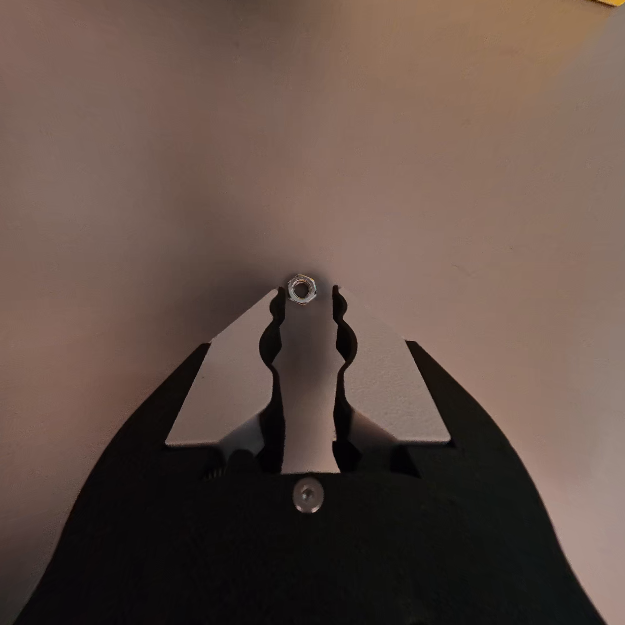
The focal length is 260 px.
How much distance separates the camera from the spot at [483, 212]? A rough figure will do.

I'd say 7 in.

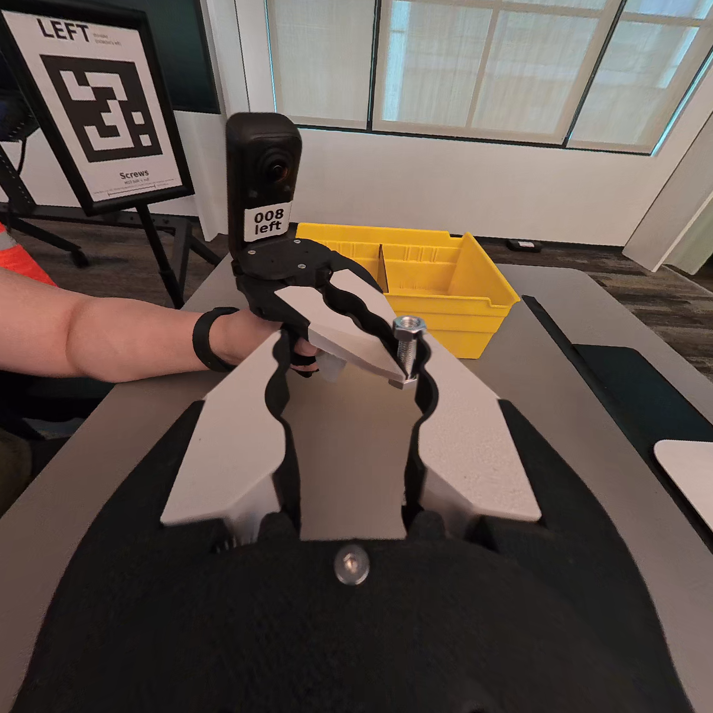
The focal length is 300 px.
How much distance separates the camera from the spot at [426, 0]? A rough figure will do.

I'd say 75 in.

